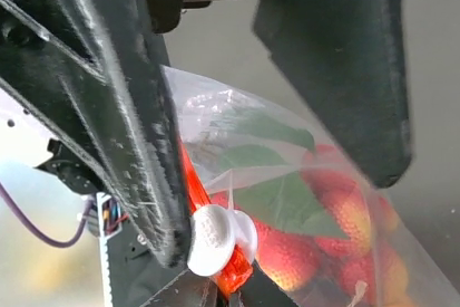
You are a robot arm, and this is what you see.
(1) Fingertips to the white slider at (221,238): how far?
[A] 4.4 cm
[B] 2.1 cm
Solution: A
